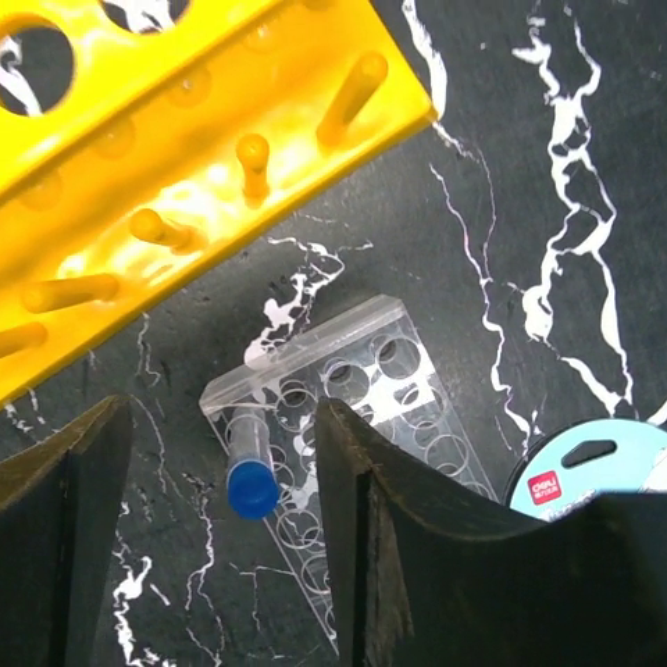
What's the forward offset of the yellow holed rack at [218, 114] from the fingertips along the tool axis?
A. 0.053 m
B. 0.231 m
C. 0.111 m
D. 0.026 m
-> C
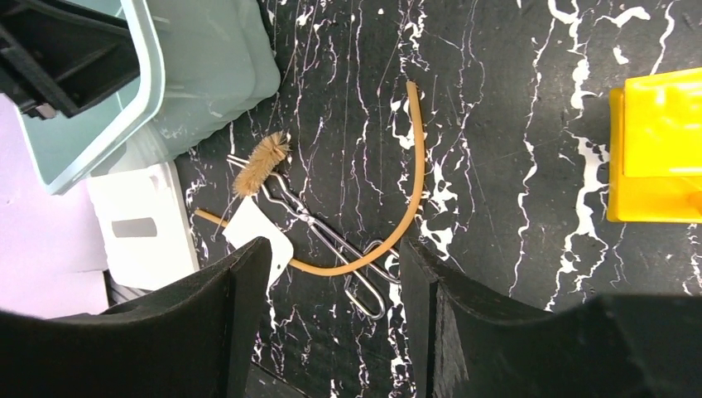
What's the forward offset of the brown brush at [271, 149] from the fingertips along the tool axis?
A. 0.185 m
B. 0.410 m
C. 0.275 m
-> A
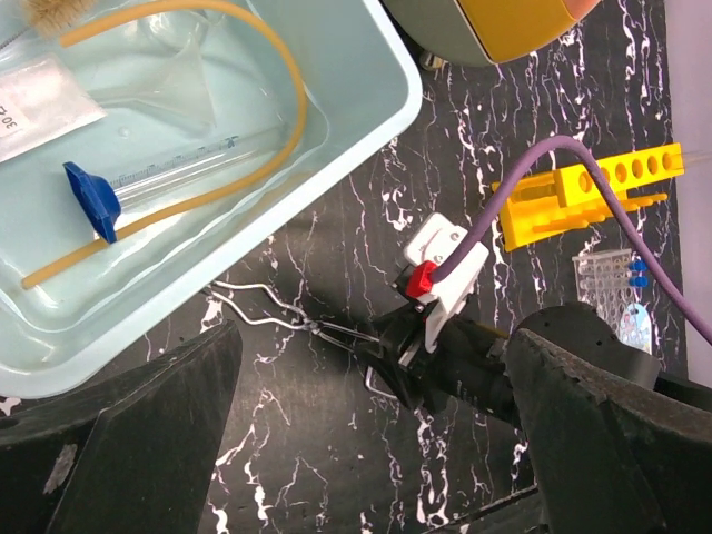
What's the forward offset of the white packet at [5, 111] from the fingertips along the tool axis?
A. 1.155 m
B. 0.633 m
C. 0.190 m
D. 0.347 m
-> C
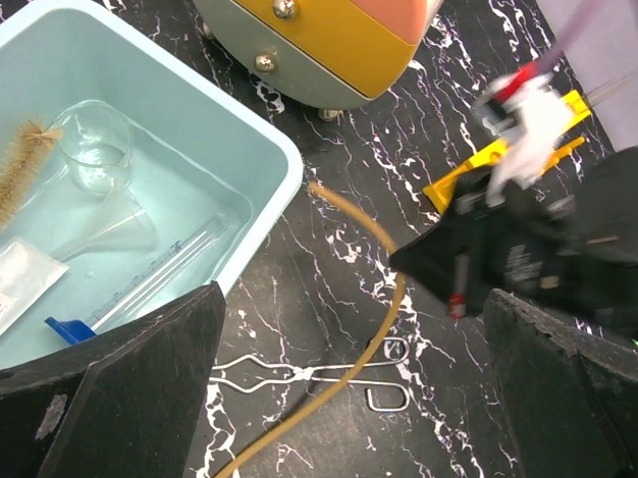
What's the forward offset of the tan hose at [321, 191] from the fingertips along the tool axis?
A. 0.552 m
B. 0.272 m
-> B
